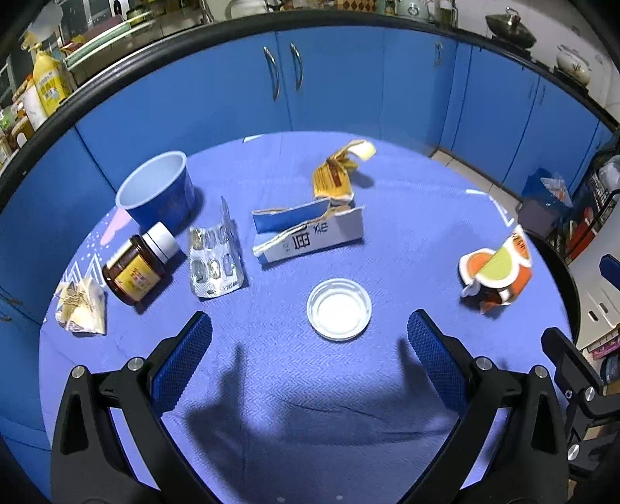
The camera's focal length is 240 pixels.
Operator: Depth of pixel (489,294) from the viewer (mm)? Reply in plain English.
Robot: I'd say 128 mm.
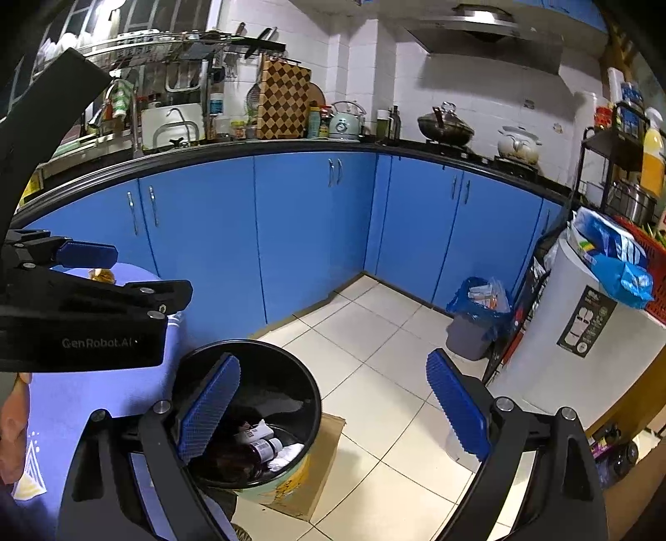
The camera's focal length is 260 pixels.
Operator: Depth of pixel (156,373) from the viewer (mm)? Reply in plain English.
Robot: I'd say 207 mm.
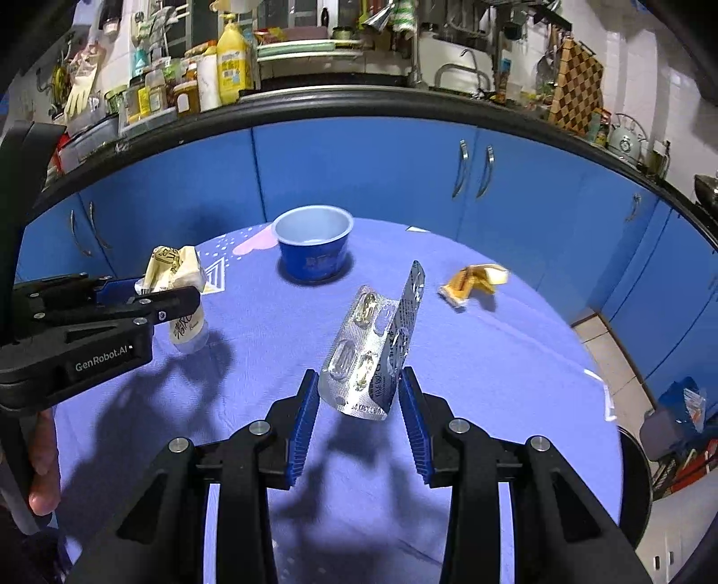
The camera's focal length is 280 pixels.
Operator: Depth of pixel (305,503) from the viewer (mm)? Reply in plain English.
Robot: I'd say 141 mm.
